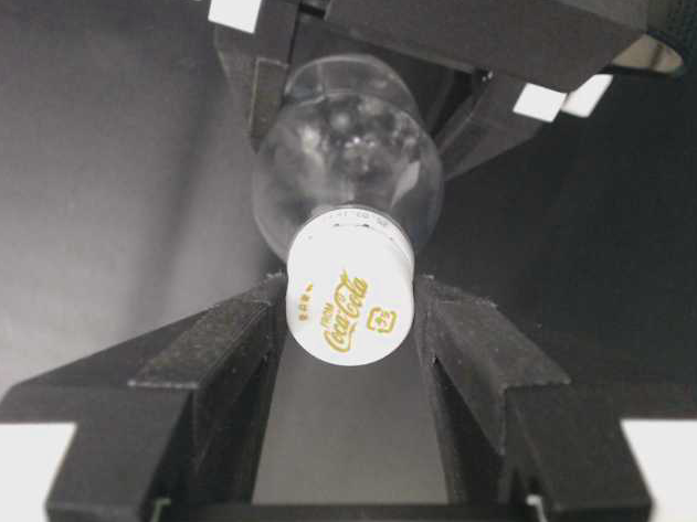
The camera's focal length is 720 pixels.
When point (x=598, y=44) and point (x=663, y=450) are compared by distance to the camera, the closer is point (x=663, y=450).
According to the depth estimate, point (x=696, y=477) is 7.8 cm from the camera.
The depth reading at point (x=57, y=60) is 34.1 cm.
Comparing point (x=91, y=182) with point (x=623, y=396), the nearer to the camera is point (x=623, y=396).
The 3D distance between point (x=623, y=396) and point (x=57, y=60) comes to 32.7 cm.
